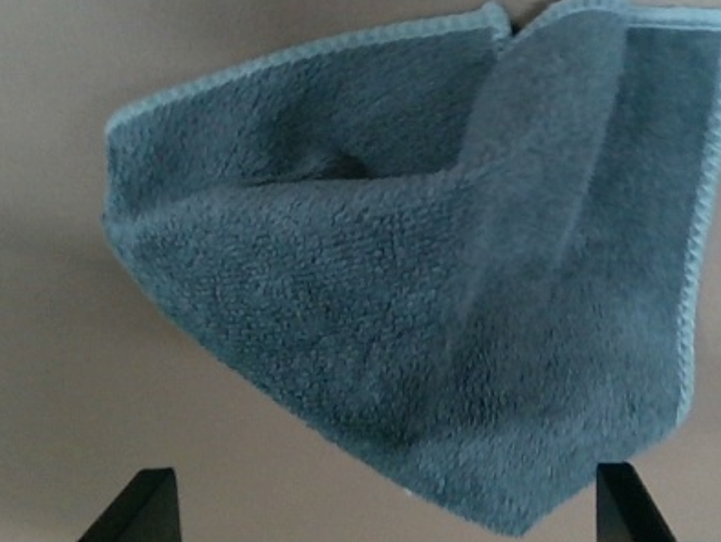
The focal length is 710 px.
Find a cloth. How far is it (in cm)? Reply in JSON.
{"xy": [452, 290], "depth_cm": 17.6}
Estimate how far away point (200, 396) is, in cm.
24.8
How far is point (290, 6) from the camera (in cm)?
19.7
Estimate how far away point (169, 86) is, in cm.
20.7
